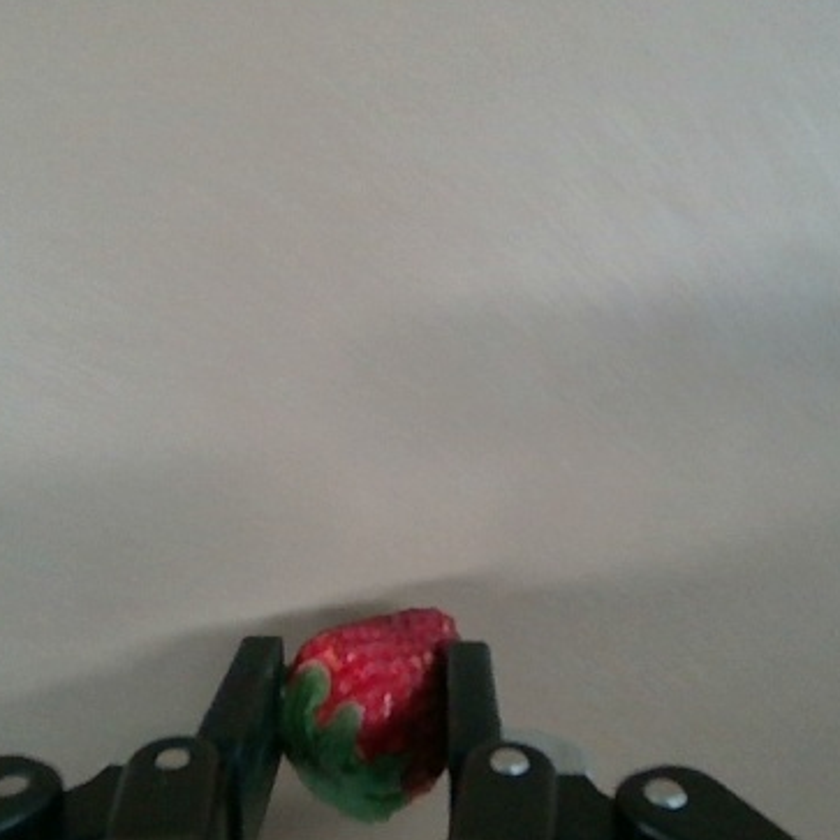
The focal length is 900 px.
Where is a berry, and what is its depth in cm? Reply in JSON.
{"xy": [369, 711], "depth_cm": 14.1}
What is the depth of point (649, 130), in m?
0.192
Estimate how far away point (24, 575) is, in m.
0.179
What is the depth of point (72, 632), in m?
0.181
